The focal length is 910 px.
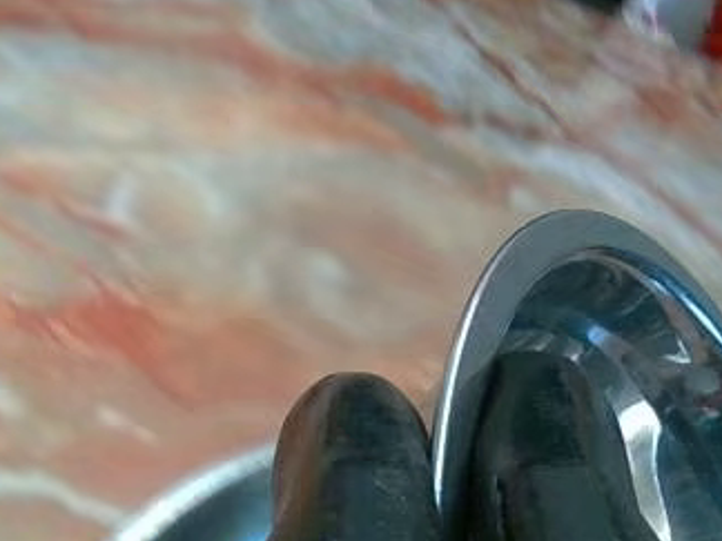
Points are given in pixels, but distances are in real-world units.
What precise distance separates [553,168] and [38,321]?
313mm

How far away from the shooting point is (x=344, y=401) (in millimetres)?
89

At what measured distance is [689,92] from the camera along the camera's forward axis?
74.6 centimetres

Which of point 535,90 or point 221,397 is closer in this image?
point 221,397

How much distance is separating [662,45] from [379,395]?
2.725 ft

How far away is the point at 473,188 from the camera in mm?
432

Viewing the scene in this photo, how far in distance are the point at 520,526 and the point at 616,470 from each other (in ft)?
0.040

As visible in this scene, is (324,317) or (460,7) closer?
(324,317)

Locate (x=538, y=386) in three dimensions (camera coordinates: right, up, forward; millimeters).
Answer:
(18, -12, 90)

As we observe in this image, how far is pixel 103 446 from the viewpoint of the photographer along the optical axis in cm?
22.7

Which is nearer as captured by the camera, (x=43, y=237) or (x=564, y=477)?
(x=564, y=477)

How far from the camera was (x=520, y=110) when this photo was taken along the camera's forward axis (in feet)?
1.795

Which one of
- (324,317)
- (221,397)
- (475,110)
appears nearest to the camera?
(221,397)

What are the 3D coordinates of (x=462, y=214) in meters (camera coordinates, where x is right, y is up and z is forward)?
(0.045, 0.024, 0.405)

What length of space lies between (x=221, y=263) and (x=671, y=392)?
172mm

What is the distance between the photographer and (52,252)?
11.06 inches

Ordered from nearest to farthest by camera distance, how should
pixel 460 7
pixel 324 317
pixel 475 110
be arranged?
pixel 324 317 → pixel 475 110 → pixel 460 7

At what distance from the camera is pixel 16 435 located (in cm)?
22.1

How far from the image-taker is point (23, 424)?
8.83 inches

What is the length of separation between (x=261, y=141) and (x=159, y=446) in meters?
0.185

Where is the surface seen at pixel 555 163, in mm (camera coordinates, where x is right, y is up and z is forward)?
(106, 57, 500)

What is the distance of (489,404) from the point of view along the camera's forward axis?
9.3 cm

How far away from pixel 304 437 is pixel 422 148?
37.1 centimetres
